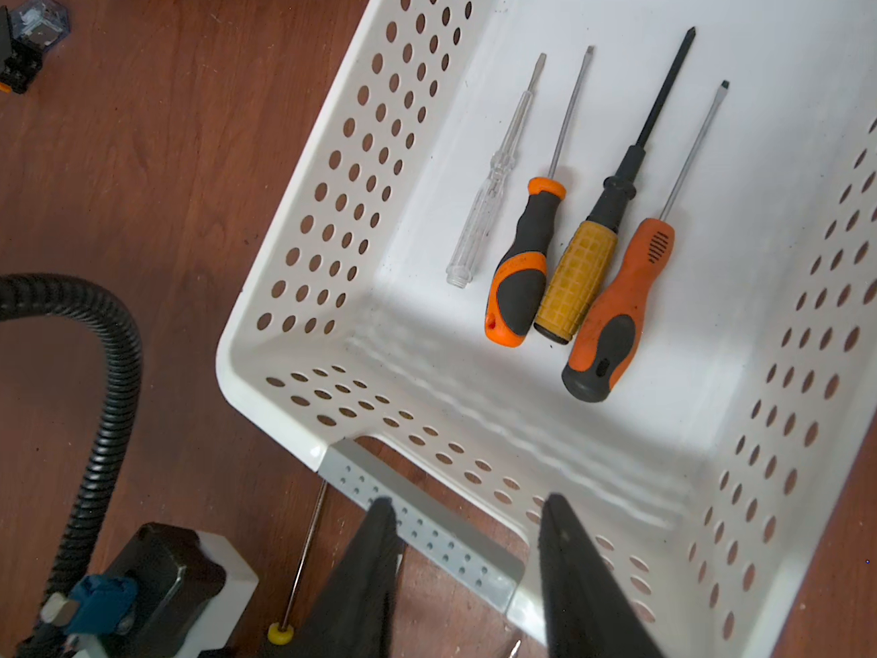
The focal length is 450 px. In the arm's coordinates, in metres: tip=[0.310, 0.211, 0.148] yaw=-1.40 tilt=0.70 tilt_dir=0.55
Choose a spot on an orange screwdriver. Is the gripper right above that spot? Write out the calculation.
Orange screwdriver: at (608, 339)
Where the gripper would land: (548, 421)
Error right in the image: about 0.031 m
Error up in the image: about 0.037 m
Image right, in the arm's axes = (cos(yaw), sin(yaw)) = (cos(-1.40), sin(-1.40)) = (0.170, -0.985)
Image up, in the arm's axes = (-sin(yaw), cos(yaw)) = (0.985, 0.170)
Move = error right * image right + error up * image up = 0.031 * (0.170, -0.985) + 0.037 * (0.985, 0.170) = (0.042, -0.024) m
New position = tip + move = (0.310, 0.211) + (0.042, -0.024) = (0.352, 0.187) m
Length of the move = sqrt(0.042^2 + (-0.024)^2) = 0.048 m
Lined up (within 0.02 m)? 0.048 >= 0.02, so no
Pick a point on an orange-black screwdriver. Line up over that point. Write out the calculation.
Orange-black screwdriver: at (518, 286)
Where the gripper would land: (548, 421)
Error right in the image: about -0.010 m
Error up in the image: about 0.062 m
Image right, in the arm's axes = (cos(yaw), sin(yaw)) = (cos(-1.40), sin(-1.40)) = (0.170, -0.985)
Image up, in the arm's axes = (-sin(yaw), cos(yaw)) = (0.985, 0.170)
Move = error right * image right + error up * image up = -0.010 * (0.170, -0.985) + 0.062 * (0.985, 0.170) = (0.059, 0.020) m
New position = tip + move = (0.310, 0.211) + (0.059, 0.020) = (0.369, 0.231) m
Length of the move = sqrt(0.059^2 + 0.020^2) = 0.062 m
Lined up before the move (within 0.02 m)? 0.062 >= 0.02, so no
